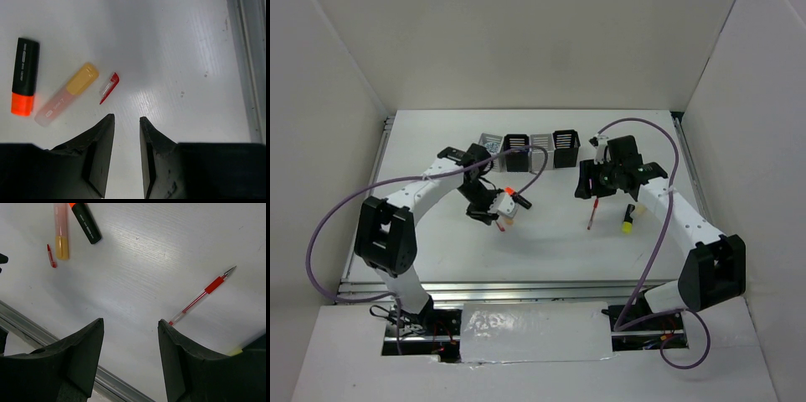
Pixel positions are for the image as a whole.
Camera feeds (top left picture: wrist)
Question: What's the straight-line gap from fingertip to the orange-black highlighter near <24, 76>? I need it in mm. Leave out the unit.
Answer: 155

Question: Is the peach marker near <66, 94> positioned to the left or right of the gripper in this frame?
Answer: left

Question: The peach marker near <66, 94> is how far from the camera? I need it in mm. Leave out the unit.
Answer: 219

